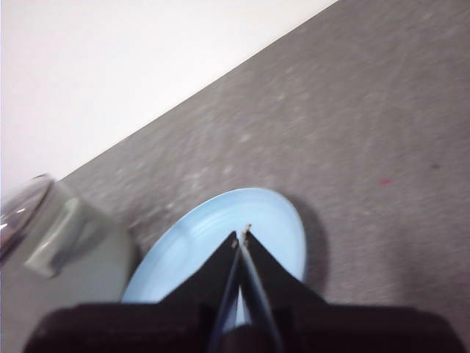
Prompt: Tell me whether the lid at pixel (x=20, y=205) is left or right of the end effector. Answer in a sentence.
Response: Pretty sure it's left.

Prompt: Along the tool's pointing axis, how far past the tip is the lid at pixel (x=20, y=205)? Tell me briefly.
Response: Close to 26.1 cm.

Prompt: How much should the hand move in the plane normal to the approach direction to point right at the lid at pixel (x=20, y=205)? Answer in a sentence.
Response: Move 27.7 cm left and 11.4 cm down.

